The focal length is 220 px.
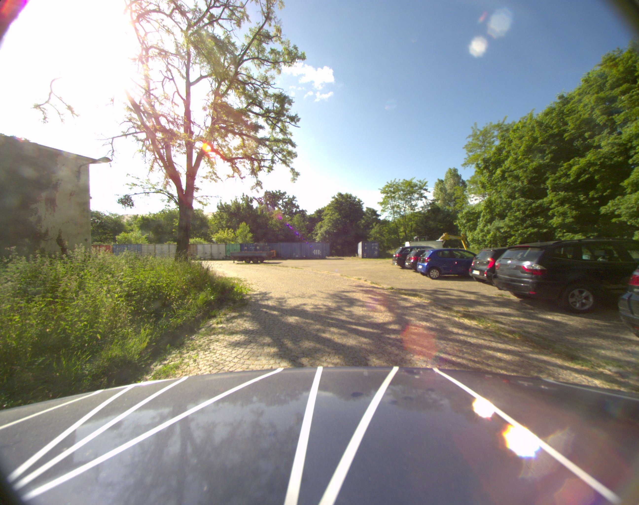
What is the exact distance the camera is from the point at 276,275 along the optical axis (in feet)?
46.8

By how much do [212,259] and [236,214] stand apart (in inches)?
824

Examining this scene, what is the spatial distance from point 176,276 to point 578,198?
87.2ft

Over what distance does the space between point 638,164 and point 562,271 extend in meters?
17.0

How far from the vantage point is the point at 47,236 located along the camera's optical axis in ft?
29.7

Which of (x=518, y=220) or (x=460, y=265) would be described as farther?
(x=518, y=220)

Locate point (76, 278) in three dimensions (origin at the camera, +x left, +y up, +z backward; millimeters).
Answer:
(5036, -484, -4626)

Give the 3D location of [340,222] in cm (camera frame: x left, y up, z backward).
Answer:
(-401, 669, -4558)

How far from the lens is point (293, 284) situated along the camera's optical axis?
10.8 metres

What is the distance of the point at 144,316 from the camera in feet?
14.0

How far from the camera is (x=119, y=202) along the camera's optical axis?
9.49 m

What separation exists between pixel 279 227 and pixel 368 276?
45.2 m

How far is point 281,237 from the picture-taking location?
186 feet

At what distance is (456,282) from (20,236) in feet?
57.2

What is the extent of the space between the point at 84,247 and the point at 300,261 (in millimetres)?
21553

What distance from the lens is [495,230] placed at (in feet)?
75.5

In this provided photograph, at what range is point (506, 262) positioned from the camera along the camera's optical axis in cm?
623

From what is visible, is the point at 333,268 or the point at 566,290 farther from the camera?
the point at 333,268

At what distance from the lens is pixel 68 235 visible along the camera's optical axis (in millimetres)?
9686

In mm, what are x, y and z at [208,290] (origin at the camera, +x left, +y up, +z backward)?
(3519, -1093, -7009)

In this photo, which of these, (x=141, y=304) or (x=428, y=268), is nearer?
(x=141, y=304)

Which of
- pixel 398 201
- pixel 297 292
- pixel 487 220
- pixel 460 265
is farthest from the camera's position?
pixel 398 201

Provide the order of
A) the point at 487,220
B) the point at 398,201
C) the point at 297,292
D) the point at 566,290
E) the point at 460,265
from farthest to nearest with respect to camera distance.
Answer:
the point at 398,201 → the point at 487,220 → the point at 460,265 → the point at 297,292 → the point at 566,290
